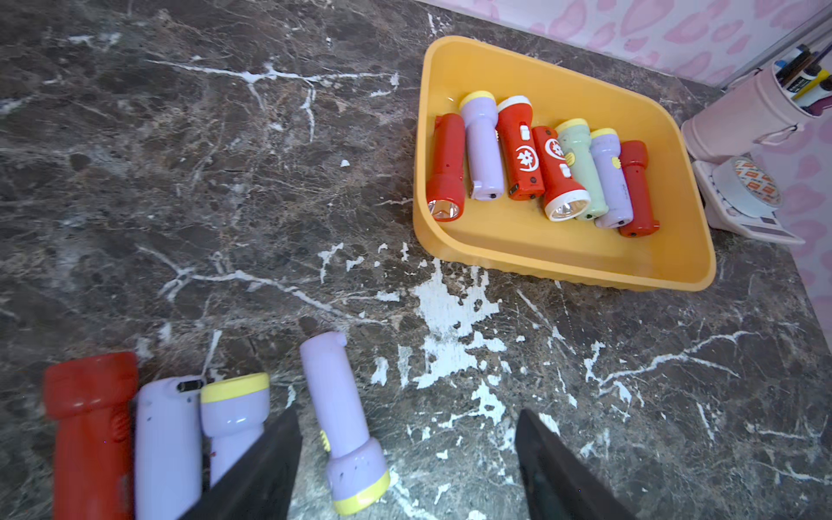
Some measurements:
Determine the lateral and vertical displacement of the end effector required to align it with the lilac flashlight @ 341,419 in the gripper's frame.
5.1 centimetres to the left / 11.7 centimetres down
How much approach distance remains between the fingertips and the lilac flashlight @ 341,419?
8.6 centimetres
